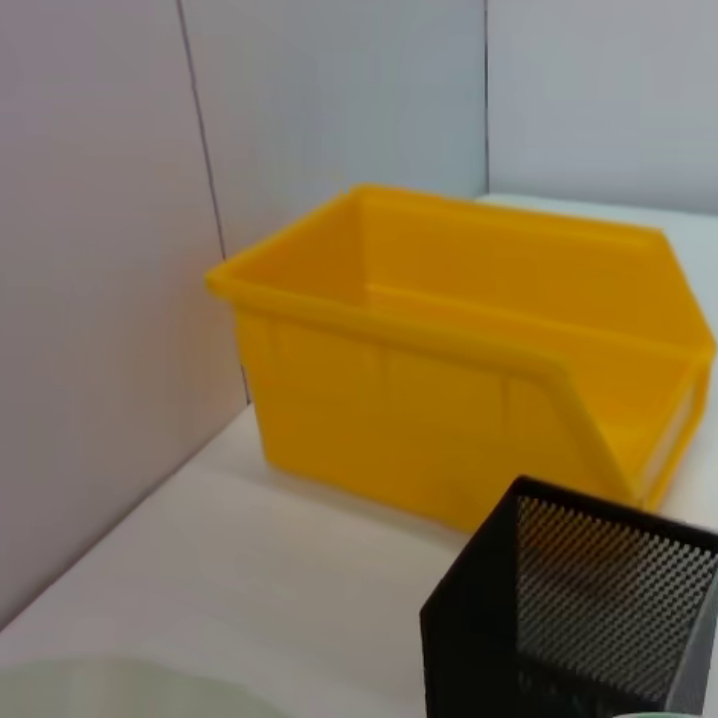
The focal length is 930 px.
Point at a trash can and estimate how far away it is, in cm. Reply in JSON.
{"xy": [458, 386], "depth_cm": 40.9}
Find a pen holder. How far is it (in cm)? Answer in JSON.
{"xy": [584, 613], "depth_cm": 33.5}
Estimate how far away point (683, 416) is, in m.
0.47
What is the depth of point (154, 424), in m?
0.49
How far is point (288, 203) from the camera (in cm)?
57.5
